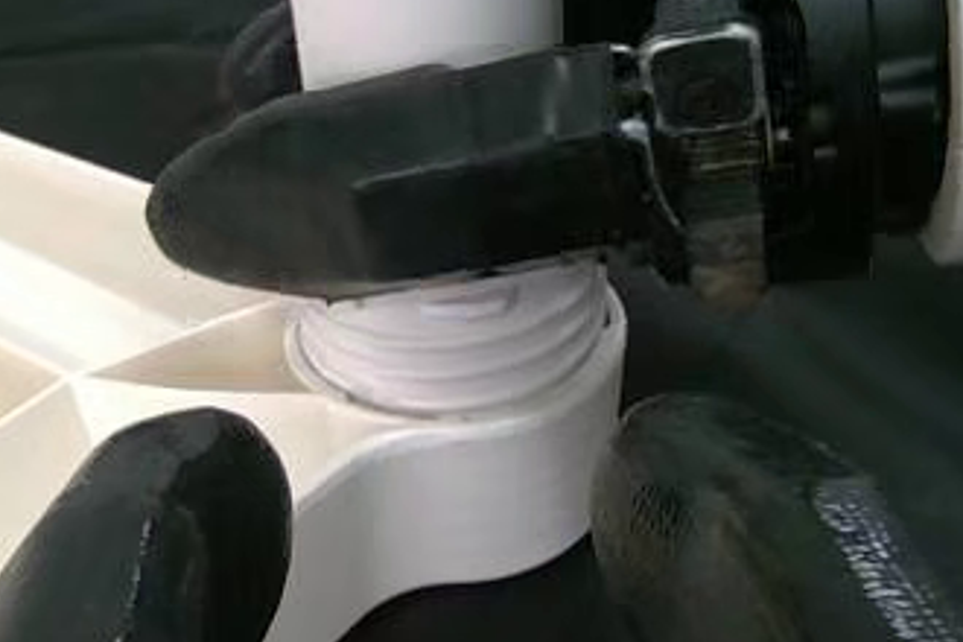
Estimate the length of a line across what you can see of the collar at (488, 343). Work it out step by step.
True span ≈ 4.9 cm
Opposite edges: (301, 376), (611, 322)
Span in the image = √((611 − 301)² + (376 − 322)²) = 315 px
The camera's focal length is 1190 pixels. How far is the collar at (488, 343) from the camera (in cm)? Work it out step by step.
Distance = focal length × true span ÷ span in the image = 1190 × 4.9 ÷ 315 = 18.5 cm
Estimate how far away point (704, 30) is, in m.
0.122
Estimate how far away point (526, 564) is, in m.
0.192
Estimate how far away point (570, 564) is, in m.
0.197
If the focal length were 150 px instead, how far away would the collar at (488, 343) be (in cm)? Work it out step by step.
Distance = focal length × true span ÷ span in the image = 150 × 4.9 ÷ 315 = 2.3 cm
